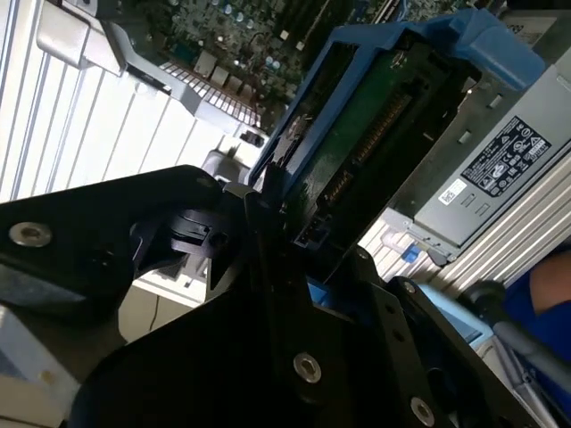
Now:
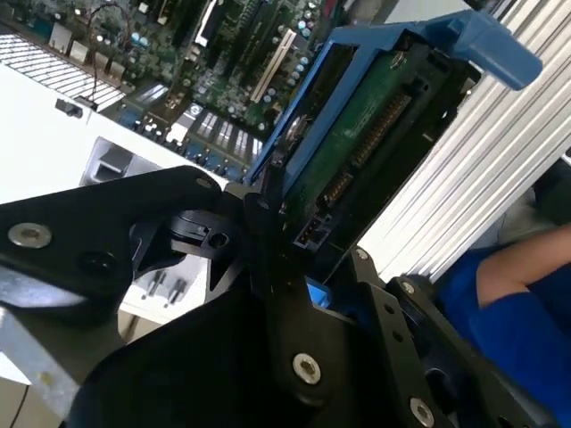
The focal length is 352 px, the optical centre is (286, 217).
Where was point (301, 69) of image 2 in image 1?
hidden
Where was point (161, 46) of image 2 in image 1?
[290, 69]
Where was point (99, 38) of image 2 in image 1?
[236, 63]
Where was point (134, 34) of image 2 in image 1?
[268, 58]
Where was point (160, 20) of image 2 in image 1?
[298, 46]
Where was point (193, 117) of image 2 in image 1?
hidden
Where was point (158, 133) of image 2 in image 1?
hidden
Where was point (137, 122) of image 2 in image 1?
hidden
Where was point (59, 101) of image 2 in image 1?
[244, 132]
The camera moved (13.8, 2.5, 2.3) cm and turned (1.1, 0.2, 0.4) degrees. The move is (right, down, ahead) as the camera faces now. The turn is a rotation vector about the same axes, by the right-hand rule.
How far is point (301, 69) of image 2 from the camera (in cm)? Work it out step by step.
Match in image 1: hidden, so can't triangulate
Depth: about 39.4 cm
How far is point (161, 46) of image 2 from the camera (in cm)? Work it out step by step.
Match in image 1: (290, 69)
Lens distortion: small
With the camera's turn undone = (290, 69) rotated by (-1.1, -0.2, -0.4) degrees = (288, 77)
Disparity in x = 288 - 161 = 127 px
Pixels from centre = 288 - 286 = 2 px
Depth = (focal length * move right - pixels from centre * move ahead) / disparity = (352 * 13.8 - 2 * 2.3) / 127 = (4857.6 - 4.6) / 127 = 4853 / 127 = 38.2 cm
